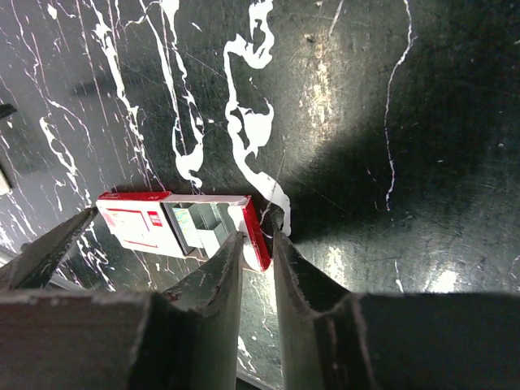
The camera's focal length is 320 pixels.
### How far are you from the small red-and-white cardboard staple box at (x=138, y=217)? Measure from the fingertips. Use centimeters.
8.3

